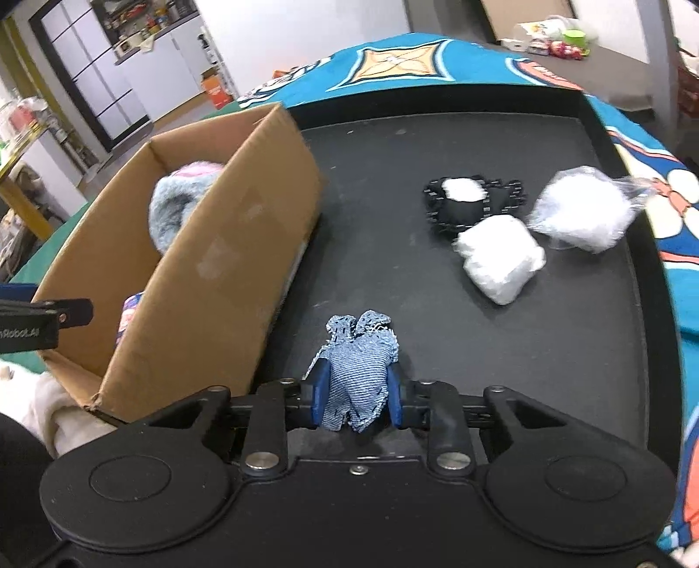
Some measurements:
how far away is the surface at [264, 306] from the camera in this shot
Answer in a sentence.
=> In camera coordinates, the surface at [264, 306] has a depth of 17.7 centimeters.
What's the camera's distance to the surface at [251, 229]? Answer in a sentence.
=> From the lens, the surface at [251, 229] is about 16.3 centimeters away.
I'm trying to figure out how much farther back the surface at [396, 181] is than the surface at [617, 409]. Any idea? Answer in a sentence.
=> Behind the surface at [617, 409], at a greater camera distance, sits the surface at [396, 181], by 13.0 centimeters.
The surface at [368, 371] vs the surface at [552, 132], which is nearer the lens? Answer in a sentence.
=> Looking at the surface at [368, 371] and the surface at [552, 132], what sits nearer the lens is the surface at [368, 371].
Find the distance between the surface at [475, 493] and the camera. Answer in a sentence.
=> The distance from the camera to the surface at [475, 493] is 4.7 centimeters.
